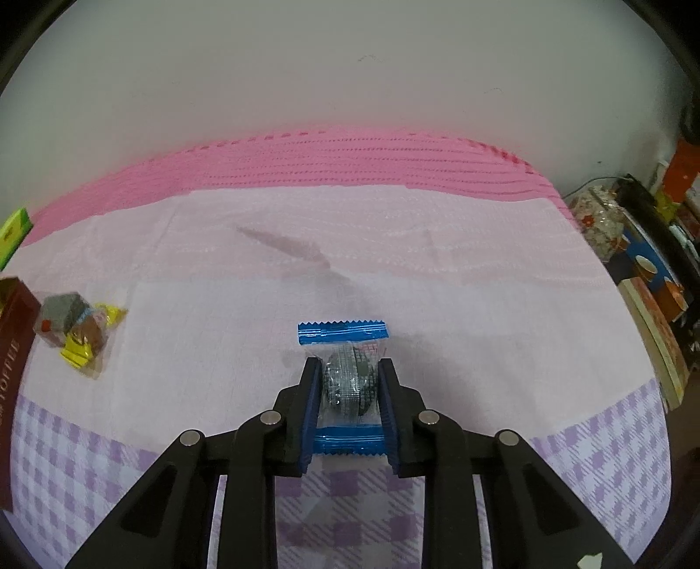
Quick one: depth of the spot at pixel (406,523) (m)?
Close to 0.089 m.
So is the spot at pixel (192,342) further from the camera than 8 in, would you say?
no
